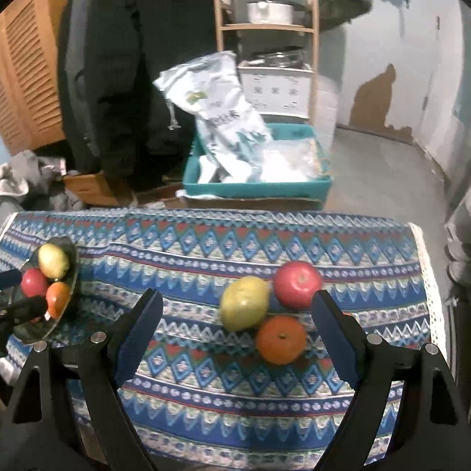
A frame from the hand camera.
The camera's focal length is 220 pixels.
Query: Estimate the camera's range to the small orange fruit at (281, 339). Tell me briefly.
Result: Estimated at 24.1 cm.
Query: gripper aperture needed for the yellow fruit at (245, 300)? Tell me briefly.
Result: I'd estimate 6.5 cm.
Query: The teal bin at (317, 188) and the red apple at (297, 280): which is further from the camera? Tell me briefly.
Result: The teal bin is further away.
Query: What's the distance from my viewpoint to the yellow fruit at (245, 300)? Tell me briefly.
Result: Looks like 26.7 cm.
